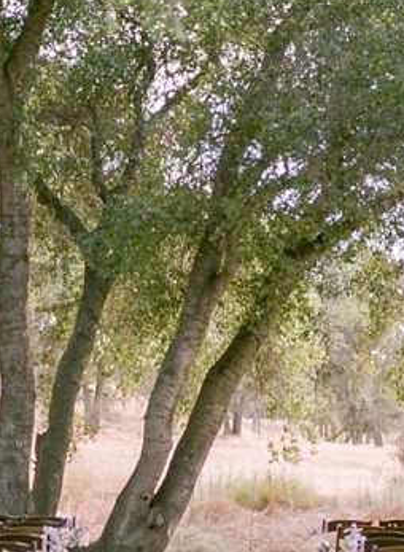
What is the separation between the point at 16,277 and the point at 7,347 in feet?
3.05

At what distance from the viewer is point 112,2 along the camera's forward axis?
60.7 ft

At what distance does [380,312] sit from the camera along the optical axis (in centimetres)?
1968

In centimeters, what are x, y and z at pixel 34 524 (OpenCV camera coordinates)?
(-163, 241, 1467)

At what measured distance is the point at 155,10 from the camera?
282 inches

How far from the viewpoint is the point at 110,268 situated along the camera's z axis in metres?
18.6

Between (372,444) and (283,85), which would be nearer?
(283,85)

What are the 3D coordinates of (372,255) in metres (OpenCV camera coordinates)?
(2.15, -0.26, 19.04)

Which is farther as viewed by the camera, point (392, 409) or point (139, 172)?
point (392, 409)

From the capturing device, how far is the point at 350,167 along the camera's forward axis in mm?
16757

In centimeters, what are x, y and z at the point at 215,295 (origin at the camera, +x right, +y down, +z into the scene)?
(18, 25, 1969)

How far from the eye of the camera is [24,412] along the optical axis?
1949 centimetres

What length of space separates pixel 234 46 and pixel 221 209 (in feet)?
7.11

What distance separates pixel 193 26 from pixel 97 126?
3.43 m

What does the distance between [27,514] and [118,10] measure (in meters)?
6.52

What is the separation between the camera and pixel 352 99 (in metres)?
16.7

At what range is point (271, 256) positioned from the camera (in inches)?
714

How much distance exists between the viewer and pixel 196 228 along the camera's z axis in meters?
17.8

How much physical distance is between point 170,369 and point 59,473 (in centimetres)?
253

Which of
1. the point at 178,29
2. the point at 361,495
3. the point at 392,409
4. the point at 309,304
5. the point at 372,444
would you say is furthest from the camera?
the point at 372,444

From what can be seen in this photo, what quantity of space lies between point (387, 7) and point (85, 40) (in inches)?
182

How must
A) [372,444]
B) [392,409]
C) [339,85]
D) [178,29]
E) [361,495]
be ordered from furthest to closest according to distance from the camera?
[372,444]
[392,409]
[361,495]
[339,85]
[178,29]

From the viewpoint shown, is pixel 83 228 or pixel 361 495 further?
pixel 361 495
